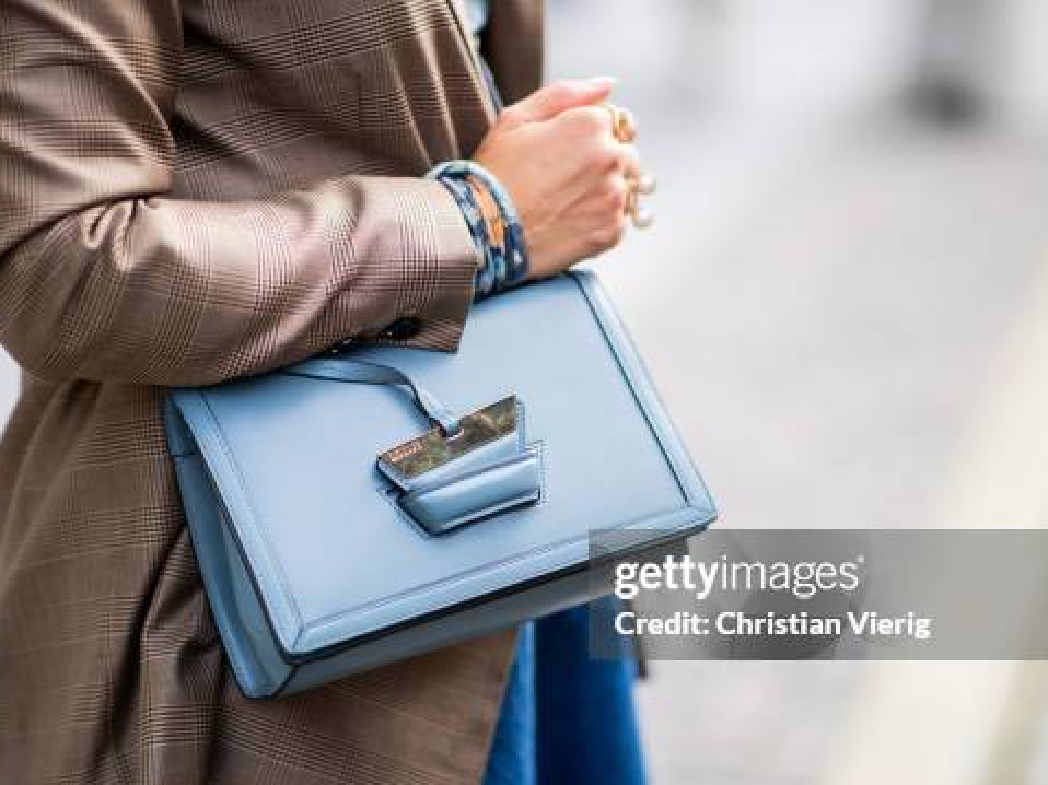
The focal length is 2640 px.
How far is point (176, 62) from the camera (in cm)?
121.4
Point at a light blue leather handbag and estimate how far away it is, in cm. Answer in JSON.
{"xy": [425, 488], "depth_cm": 122.6}
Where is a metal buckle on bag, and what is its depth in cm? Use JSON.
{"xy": [456, 444], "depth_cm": 123.5}
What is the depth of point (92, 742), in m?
1.27
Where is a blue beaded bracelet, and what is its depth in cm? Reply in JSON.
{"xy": [488, 252], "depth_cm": 127.6}
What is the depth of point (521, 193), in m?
1.29
